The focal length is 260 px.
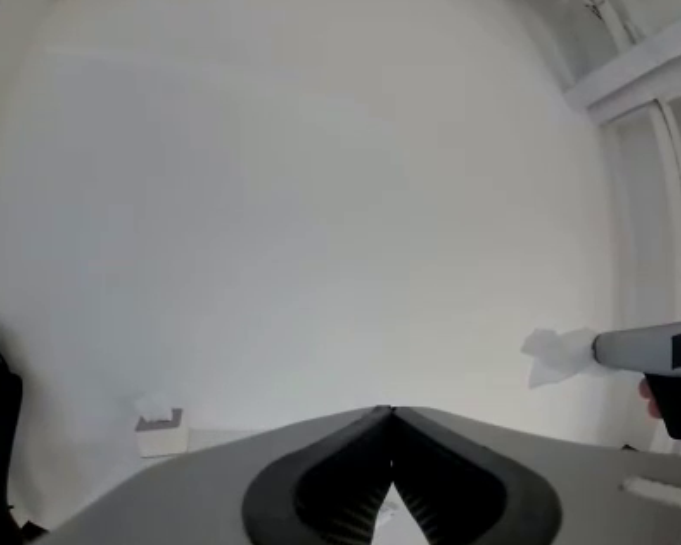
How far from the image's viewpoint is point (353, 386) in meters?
0.680

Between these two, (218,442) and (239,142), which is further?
(239,142)

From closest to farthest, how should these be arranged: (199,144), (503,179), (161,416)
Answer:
(161,416) → (199,144) → (503,179)

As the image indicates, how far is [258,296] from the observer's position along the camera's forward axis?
0.665 m

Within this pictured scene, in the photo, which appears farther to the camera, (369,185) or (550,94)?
(550,94)

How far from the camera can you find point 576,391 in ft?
2.489

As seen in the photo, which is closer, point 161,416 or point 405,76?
point 161,416

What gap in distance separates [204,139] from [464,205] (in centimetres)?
78.1

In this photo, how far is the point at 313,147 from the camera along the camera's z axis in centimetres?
69.3

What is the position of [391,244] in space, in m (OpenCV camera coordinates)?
(0.139, -0.077, 0.705)

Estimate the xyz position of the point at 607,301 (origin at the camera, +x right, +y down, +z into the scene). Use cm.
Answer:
(118.8, 12.7, 80.5)

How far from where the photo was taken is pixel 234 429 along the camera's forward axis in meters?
0.644

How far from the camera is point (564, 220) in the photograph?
0.784 meters

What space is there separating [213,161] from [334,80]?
430 mm

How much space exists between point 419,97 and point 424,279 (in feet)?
1.948

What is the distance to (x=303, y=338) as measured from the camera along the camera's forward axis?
2.206 feet

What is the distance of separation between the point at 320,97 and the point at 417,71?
0.357 metres

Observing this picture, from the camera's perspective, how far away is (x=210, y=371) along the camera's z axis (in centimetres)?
64.3

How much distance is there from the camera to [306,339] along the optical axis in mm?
673

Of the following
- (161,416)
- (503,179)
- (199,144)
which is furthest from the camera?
(503,179)

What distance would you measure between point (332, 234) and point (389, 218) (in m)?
0.165

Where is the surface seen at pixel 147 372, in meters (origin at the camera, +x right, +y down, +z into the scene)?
(-0.533, 0.264, 0.621)

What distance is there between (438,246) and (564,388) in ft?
2.647
